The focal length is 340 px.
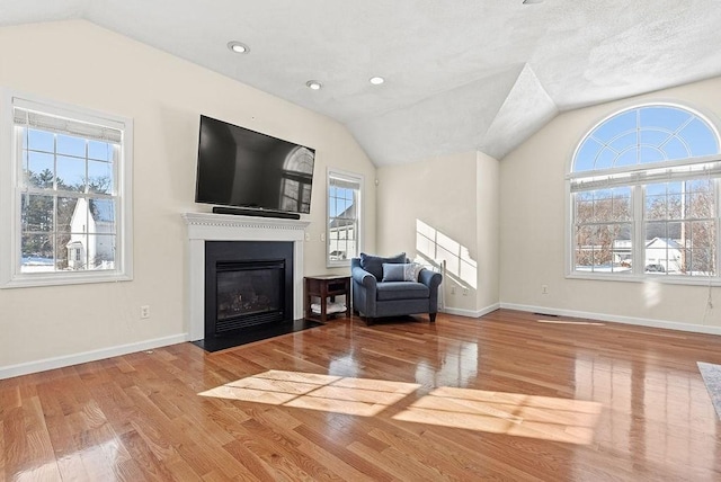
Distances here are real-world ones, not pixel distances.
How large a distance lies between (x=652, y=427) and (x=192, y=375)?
3.19 metres

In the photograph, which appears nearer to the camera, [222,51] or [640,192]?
[222,51]

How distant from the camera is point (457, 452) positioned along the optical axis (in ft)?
5.85

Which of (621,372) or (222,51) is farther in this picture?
(222,51)

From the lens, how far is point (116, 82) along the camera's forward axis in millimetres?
3264

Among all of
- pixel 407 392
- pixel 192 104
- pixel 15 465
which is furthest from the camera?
pixel 192 104

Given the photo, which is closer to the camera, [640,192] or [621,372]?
[621,372]

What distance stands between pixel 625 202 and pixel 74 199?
6500 millimetres

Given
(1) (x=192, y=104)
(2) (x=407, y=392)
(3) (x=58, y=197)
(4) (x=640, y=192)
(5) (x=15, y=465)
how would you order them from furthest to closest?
(4) (x=640, y=192), (1) (x=192, y=104), (3) (x=58, y=197), (2) (x=407, y=392), (5) (x=15, y=465)

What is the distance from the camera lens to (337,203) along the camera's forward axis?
558 centimetres

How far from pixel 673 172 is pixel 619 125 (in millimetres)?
923

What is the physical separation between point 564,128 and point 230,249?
5.05m

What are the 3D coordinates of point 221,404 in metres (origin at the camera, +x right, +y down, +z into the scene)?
(-0.93, 1.09, 2.28)

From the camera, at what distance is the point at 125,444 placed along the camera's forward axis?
183 cm

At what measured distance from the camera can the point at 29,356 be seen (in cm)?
281

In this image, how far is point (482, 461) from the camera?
1708 millimetres

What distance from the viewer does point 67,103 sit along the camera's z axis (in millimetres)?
2992

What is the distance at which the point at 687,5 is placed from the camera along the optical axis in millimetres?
2934

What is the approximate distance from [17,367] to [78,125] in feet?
6.90

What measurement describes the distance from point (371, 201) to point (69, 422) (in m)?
4.90

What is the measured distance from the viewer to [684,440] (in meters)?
1.88

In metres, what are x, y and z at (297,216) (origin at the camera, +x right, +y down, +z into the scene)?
(-0.88, -0.34, 4.79)

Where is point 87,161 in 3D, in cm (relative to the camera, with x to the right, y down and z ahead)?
(-254, -74, 318)
